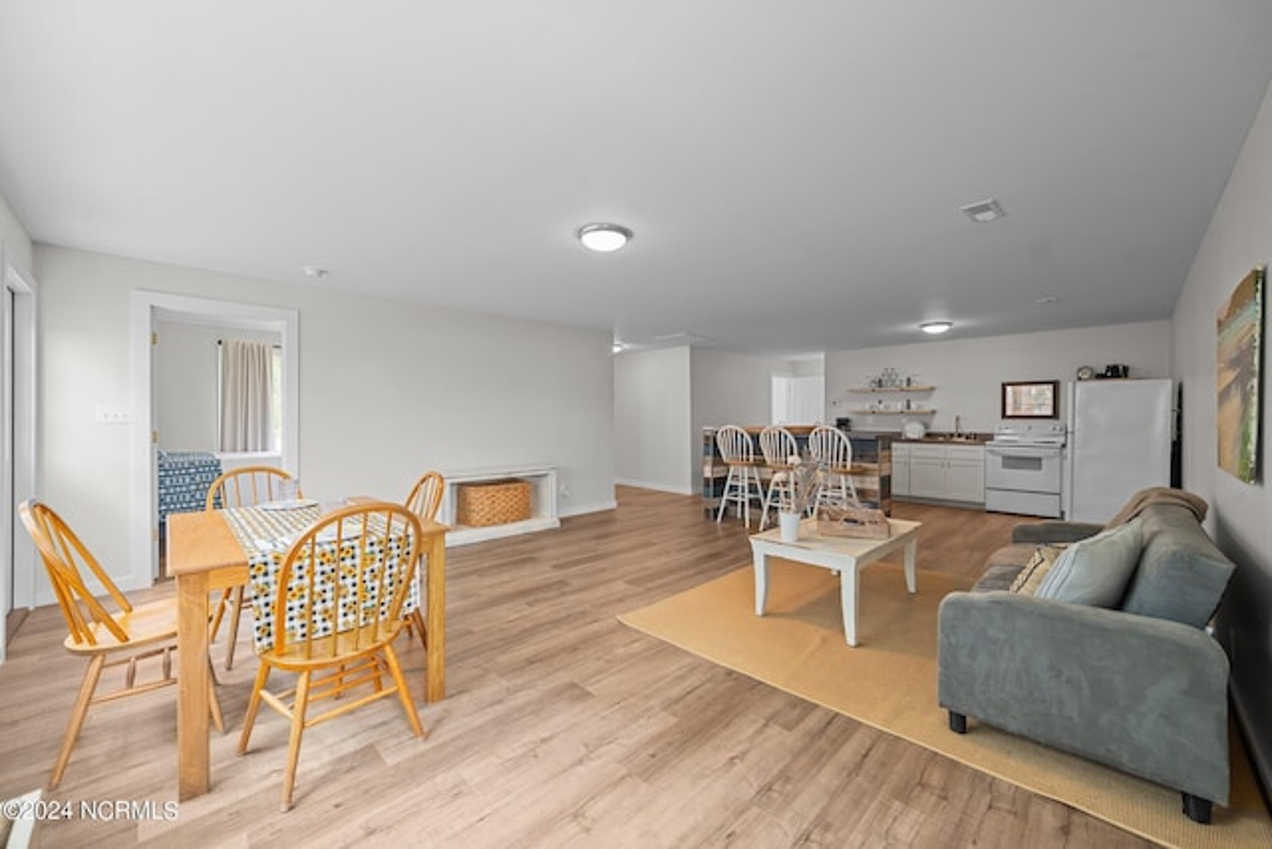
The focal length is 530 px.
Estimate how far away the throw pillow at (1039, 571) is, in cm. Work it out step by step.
Edge pixels: (1011, 591), (1066, 545)
Real size ≈ 32.8 cm
Size in the image = √((1066 - 1011)² + (591 - 545)²) = 72 px
Depth = focal length × real size / size in the image = 530 × 32.8 / 72 = 241.4 cm
